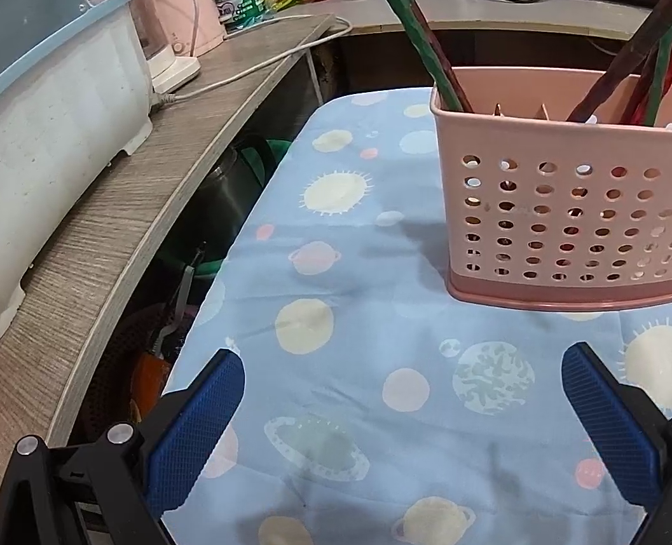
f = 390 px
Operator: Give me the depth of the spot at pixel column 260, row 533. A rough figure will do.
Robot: That's 0.20 m.
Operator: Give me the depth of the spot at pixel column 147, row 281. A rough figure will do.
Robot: That's 0.63 m.
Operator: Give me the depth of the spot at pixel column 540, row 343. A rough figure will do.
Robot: That's 0.23 m.
